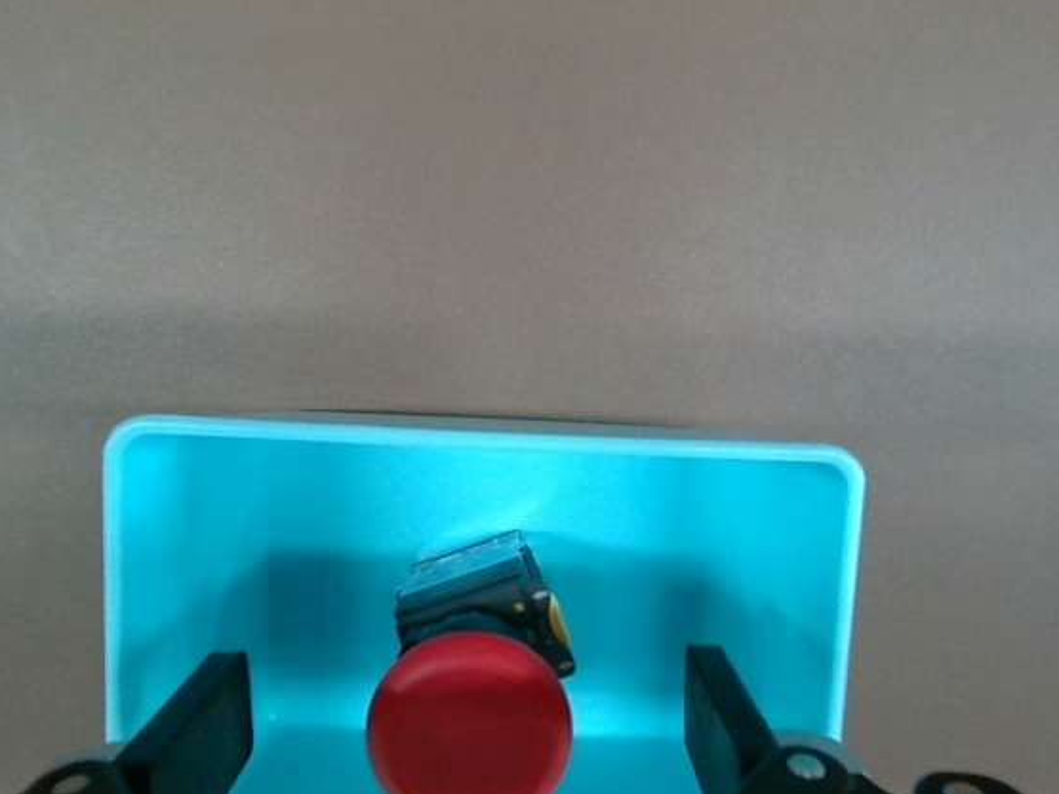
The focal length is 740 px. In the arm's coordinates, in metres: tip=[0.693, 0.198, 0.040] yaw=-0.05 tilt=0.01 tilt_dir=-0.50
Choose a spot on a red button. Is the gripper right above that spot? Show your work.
Red button: pixel (469, 730)
Going straight down, the gripper lands at: (471, 666)
Error right in the image ≈ 0.001 m
Error up in the image ≈ 0.002 m
Image right, in the arm's axes = (cos(yaw), sin(yaw)) = (cos(-0.05), sin(-0.05)) = (0.999, -0.050)
Image up, in the arm's axes = (-sin(yaw), cos(yaw)) = (0.050, 0.999)
Move = error right * image right + error up * image up = 0.001 * (0.999, -0.050) + 0.002 * (0.050, 0.999) = (0.001, 0.002) m
Target = tip + move = (0.693, 0.198) + (0.001, 0.002) = (0.694, 0.200) m
Distance to move = sqrt(0.001^2 + 0.002^2) = 0.002 m
Lined up (within 0.02 m)? 0.002 < 0.02, so yes
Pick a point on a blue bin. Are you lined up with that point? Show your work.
Blue bin: pixel (473, 475)
Going straight down, the gripper lands at: (471, 666)
Error right in the image ≈ -0.002 m
Error up in the image ≈ 0.033 m
Image right, in the arm's axes = (cos(yaw), sin(yaw)) = (cos(-0.05), sin(-0.05)) = (0.999, -0.050)
Image up, in the arm's axes = (-sin(yaw), cos(yaw)) = (0.050, 0.999)
Move = error right * image right + error up * image up = -0.002 * (0.999, -0.050) + 0.033 * (0.050, 0.999) = (0.000, 0.033) m
Target = tip + move = (0.693, 0.198) + (0.000, 0.033) = (0.693, 0.231) m
Distance to move = sqrt(0.000^2 + 0.033^2) = 0.033 m
Lined up (within 0.02 m)? 0.033 >= 0.02, so no
